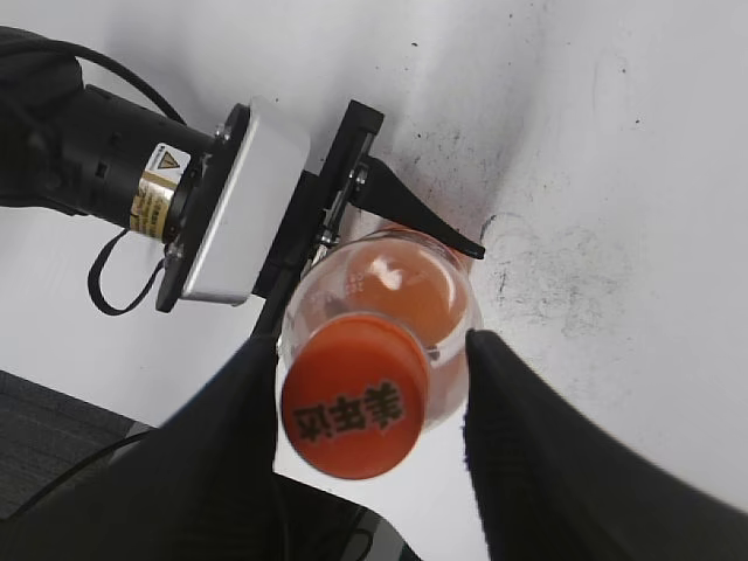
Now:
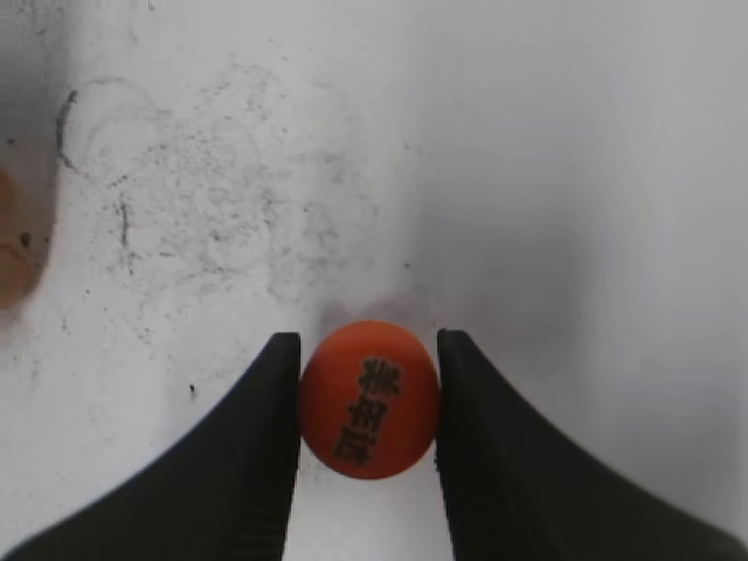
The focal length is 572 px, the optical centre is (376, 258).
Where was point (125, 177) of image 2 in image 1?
[509, 261]
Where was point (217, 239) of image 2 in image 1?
[545, 302]
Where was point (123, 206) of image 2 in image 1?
[504, 274]
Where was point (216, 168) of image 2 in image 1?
[553, 270]
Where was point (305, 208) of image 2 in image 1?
[590, 300]
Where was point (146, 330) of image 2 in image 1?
[501, 331]
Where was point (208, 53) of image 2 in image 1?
[566, 216]
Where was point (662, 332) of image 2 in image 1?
[730, 397]
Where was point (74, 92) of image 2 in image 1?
[494, 215]
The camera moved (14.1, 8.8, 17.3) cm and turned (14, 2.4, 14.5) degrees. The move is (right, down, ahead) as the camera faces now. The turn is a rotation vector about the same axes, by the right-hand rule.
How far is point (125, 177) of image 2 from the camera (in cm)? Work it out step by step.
In image 1: (509, 261)
Lens distortion: small
With the camera's turn undone = (509, 261) rotated by (-14, -2.4, -14.5) degrees = (501, 370)
Parallax in x = 501 - 125 = 376 px
Pixels from centre = 501 - 376 = 125 px
Depth = (focal length × move right - pixels from centre × move ahead) / parallax = (572 × 14.1 - 125 × 17.3) / 376 = (8065.2 - 2162.5) / 376 = 5902.7 / 376 = 15.7 cm
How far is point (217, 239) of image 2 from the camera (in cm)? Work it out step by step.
In image 1: (545, 302)
Lens distortion: small
With the camera's turn undone = (545, 302) rotated by (-14, -2.4, -14.5) degrees = (549, 402)
Parallax in x = 549 - 217 = 332 px
Pixels from centre = 549 - 376 = 173 px
Depth = (focal length × move right - pixels from centre × move ahead) / parallax = (572 × 14.1 - 173 × 17.3) / 332 = (8065.2 - 2992.9) / 332 = 5072.3 / 332 = 15.3 cm
